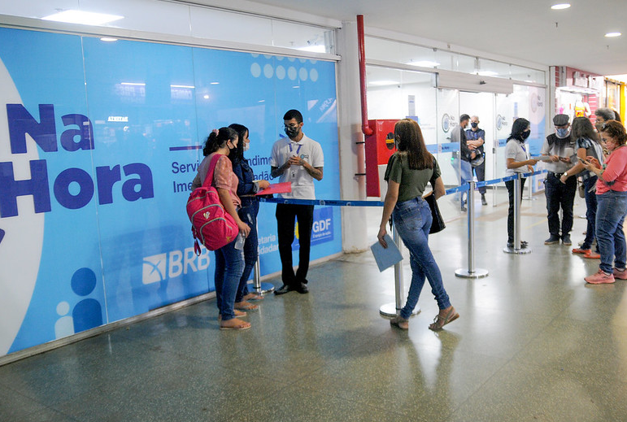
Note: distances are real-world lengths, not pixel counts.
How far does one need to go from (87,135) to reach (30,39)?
0.75 meters

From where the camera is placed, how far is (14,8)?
3.76m

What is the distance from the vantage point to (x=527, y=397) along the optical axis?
2861 mm

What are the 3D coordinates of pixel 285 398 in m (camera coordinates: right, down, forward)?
(-0.16, 1.04, 3.01)

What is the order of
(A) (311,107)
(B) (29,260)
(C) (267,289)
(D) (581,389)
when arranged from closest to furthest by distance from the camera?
(D) (581,389) → (B) (29,260) → (C) (267,289) → (A) (311,107)

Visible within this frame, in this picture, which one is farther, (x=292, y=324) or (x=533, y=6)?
(x=533, y=6)

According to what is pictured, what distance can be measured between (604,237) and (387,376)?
2.75 meters

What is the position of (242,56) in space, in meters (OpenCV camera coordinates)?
(-0.69, -1.51, 5.35)

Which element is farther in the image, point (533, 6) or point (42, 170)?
point (533, 6)

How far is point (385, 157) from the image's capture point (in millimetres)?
6695

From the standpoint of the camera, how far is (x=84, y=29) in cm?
410

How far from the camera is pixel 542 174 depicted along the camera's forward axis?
41.0 feet

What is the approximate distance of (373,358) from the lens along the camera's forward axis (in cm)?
348

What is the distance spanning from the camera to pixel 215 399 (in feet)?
10.0

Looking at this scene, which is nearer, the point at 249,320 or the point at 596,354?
the point at 596,354

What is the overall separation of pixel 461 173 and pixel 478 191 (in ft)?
9.81

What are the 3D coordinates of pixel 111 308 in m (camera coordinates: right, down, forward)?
(-1.61, 0.78, 4.37)

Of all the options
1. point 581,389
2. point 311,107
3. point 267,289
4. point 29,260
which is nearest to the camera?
point 581,389

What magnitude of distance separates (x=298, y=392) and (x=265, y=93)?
11.1 ft

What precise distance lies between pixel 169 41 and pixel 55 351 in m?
2.65

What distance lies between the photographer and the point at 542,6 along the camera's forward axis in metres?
6.56

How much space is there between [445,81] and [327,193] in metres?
3.30

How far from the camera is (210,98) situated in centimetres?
505
